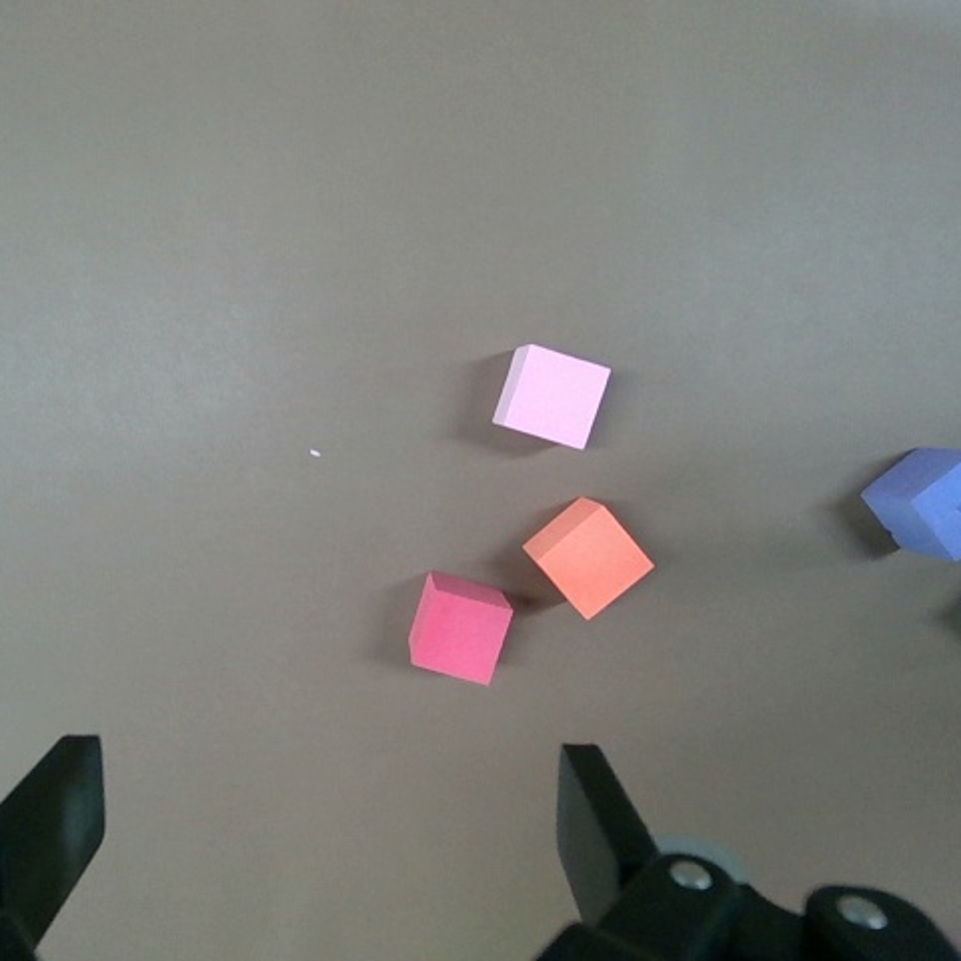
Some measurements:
<question>What is the distance between the camera and the orange block at (585, 549)? A rough figure will do.</question>
<answer>Maybe 561 millimetres.</answer>
<question>How wide is the orange block at (585, 549), for grasping purposes? A rough figure will do.</question>
<answer>Probably around 62 millimetres.</answer>
<question>Can you tell how far the purple block at (941, 501) is from the camera? A rough figure will do.</question>
<answer>I'd say 554 millimetres.</answer>
